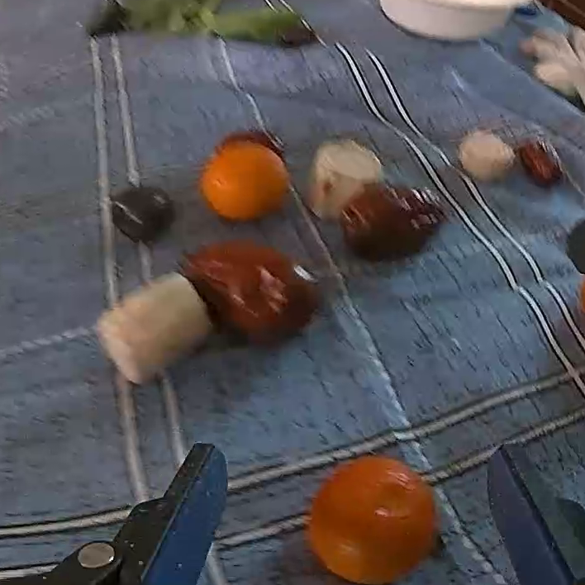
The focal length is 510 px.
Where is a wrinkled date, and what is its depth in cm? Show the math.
Pixel: (385, 223)
Edges: (393, 186), (393, 258)
Size in the image = 258 - 186 = 72 px
Actual size ≈ 2.9 cm
Depth = focal length * actual size / size in the image = 510 * 2.9 / 72 = 20.5 cm
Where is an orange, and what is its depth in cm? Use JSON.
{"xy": [371, 518], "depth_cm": 11.1}
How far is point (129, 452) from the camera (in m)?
0.14
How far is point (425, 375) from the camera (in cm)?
16.8
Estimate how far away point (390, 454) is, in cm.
14.8
